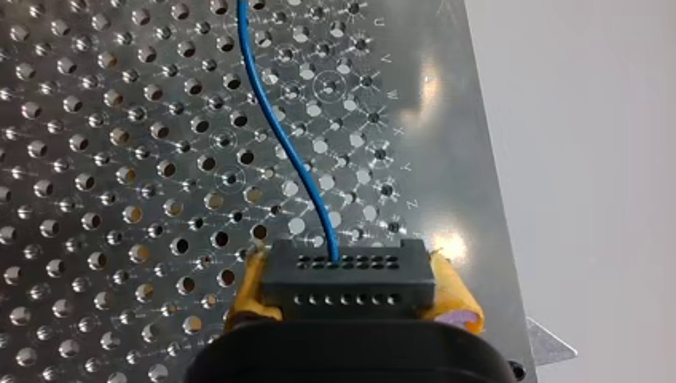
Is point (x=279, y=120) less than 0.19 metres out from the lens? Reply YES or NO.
NO
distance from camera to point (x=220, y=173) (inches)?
9.8 inches
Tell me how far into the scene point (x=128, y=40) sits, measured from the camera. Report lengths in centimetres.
24.9 centimetres
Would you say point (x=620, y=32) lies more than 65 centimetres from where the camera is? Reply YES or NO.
NO
